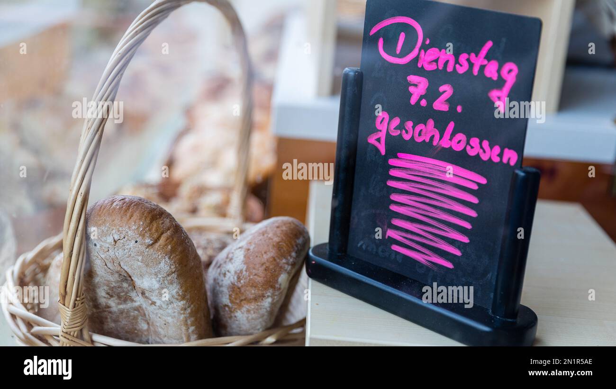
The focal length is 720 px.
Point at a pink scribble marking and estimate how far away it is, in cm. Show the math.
Location: (430, 205)
Endpoints: (429, 266), (431, 158)
Size in pixels = √((431 − 429)² + (266 − 158)²) = 108 px
Physical size ≈ 8.6 cm
Distance from the camera = focal length × physical size / size in pixels = 720 × 8.6 / 108 = 57.3 cm
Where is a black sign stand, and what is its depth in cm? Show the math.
Location: (410, 289)
Endpoints: (333, 185), (533, 336)
Size in pixels = √((533 − 333)² + (336 − 185)²) = 251 px
Physical size ≈ 20.1 cm
Distance from the camera = focal length × physical size / size in pixels = 720 × 20.1 / 251 = 57.7 cm
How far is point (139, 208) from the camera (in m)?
0.583
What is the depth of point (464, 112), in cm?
54.0
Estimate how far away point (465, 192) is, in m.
0.552
